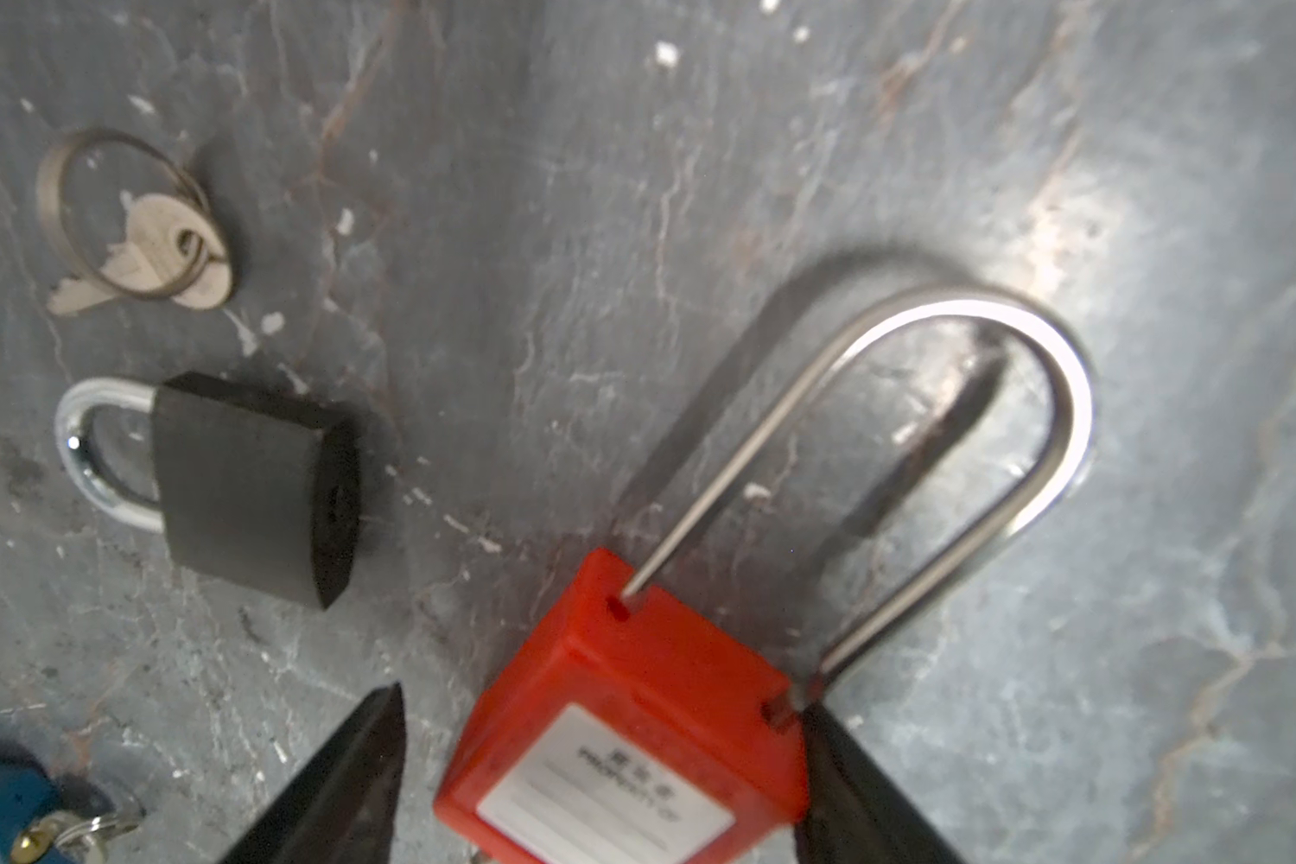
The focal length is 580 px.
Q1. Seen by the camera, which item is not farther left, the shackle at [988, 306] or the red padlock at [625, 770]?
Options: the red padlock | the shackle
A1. the shackle

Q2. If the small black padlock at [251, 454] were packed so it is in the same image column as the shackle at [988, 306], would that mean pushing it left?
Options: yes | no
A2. no

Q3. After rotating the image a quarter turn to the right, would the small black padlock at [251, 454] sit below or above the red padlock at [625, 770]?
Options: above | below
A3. above

